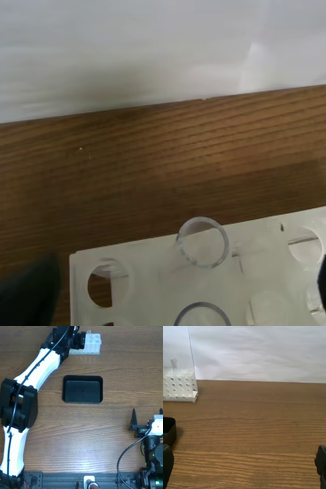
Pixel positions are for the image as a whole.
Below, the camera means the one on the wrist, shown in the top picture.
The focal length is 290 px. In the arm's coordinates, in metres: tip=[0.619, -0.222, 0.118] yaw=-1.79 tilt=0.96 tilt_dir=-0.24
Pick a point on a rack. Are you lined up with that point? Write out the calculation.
Rack: at (266, 263)
Where the gripper would land if lowered vertically: (186, 282)
Offset right in the picture ≈ 0.034 m
Offset up in the picture ≈ 0.009 m
Picture right, in the arm's axes = (cos(yaw), sin(yaw)) = (cos(-1.79), sin(-1.79)) = (-0.217, -0.976)
Picture up, in the arm's axes = (-sin(yaw), cos(yaw)) = (0.976, -0.217)
Move = offset right × picture right + offset up × picture up = 0.034 × (-0.217, -0.976) + 0.009 × (0.976, -0.217) = (0.001, -0.035) m
New position = tip + move = (0.619, -0.222) + (0.001, -0.035) = (0.620, -0.257) m
Distance to move = √(0.001² + (-0.035)²) = 0.035 m
Lined up (within 0.02 m)? 0.035 ≥ 0.02, so no
